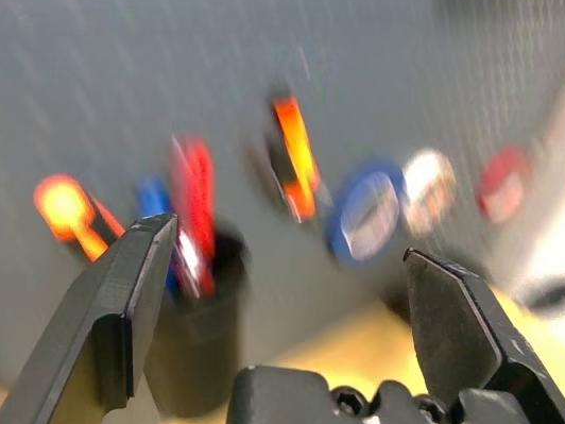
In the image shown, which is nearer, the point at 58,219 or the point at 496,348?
the point at 496,348

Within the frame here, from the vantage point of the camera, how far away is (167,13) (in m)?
0.229

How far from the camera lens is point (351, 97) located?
13.72 inches

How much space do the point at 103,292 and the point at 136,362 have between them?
1.6 centimetres

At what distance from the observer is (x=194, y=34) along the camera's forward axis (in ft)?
0.800

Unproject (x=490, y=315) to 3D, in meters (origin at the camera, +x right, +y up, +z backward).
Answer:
(0.044, -0.022, -0.088)

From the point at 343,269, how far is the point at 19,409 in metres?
0.433

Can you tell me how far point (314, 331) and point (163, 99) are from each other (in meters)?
0.349

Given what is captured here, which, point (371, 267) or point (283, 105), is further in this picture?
point (371, 267)

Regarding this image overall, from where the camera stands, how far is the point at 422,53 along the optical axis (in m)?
0.381

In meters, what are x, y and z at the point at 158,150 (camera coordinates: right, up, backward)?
(-0.078, 0.039, -0.263)

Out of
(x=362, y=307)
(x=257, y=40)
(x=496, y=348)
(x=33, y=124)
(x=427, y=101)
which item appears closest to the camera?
(x=496, y=348)

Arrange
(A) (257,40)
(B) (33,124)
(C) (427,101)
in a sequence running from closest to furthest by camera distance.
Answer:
(B) (33,124), (A) (257,40), (C) (427,101)

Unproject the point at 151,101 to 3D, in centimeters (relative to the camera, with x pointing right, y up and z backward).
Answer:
(-7.7, 6.5, -24.5)

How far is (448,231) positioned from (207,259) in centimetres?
45.0

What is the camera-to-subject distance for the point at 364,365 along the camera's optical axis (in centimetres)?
57.7

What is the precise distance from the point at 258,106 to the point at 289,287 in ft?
0.656

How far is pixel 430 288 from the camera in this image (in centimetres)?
10.9

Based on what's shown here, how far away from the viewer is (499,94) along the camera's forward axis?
51.3 cm

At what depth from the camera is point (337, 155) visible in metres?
0.372

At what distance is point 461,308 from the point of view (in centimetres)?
9.4

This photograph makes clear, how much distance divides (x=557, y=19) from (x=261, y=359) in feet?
1.756

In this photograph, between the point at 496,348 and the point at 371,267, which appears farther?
the point at 371,267
